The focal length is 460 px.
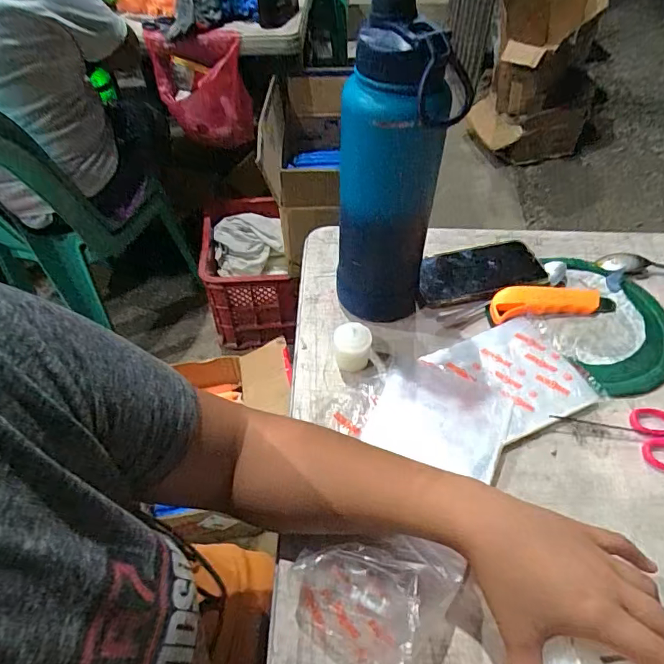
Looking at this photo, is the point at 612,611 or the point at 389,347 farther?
the point at 389,347

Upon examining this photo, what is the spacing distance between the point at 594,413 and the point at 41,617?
0.449m

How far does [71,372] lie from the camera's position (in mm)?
237

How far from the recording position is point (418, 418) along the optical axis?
1.401 feet

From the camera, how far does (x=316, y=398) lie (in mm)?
457

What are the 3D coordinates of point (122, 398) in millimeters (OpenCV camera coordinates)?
(-120, 38, 264)

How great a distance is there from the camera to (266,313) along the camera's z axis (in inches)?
50.67

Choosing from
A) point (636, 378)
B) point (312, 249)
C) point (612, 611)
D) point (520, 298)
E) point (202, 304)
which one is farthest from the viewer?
point (202, 304)

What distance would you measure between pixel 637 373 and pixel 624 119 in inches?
93.15

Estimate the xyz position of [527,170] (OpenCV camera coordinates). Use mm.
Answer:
(848, -700, 2004)

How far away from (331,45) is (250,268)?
1.486 metres

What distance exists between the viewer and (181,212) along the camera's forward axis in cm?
130.1

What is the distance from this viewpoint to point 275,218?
4.417ft

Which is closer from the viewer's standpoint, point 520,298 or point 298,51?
point 520,298

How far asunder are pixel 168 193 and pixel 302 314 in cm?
91.4

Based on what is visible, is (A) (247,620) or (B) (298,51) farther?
(B) (298,51)

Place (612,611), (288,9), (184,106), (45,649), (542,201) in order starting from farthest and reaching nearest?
1. (542,201)
2. (184,106)
3. (288,9)
4. (612,611)
5. (45,649)

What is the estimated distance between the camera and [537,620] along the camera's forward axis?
0.903ft

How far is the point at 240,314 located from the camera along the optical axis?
1295 mm

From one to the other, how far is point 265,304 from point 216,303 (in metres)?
0.137

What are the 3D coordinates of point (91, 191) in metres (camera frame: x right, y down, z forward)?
(-0.508, -0.296, 0.976)

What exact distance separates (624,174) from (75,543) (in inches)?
93.10

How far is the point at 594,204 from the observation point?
198.2cm
